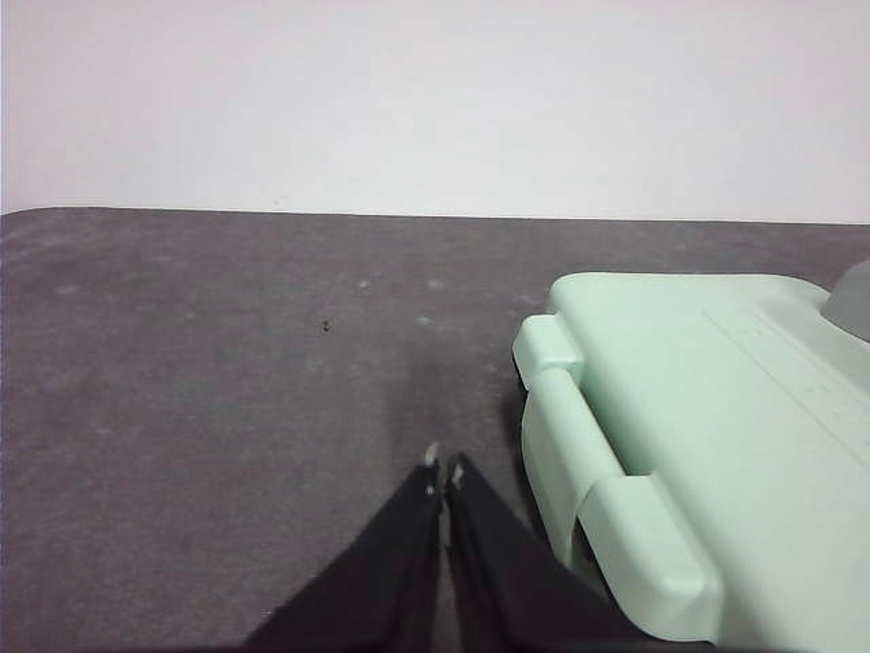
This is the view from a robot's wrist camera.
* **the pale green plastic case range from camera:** 22.4cm
